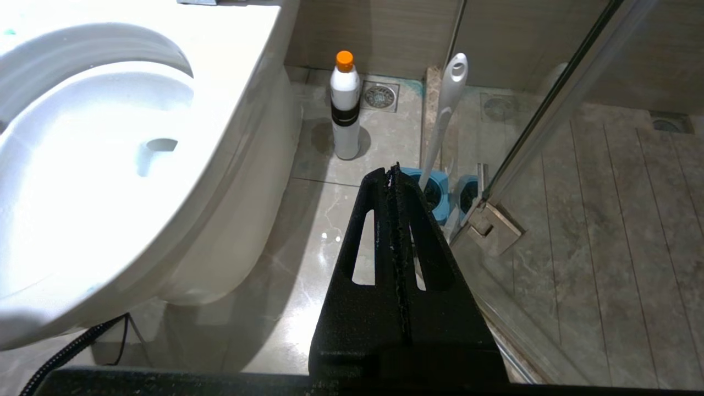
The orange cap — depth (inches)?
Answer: 24.8 inches
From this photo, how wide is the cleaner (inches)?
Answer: 2.1 inches
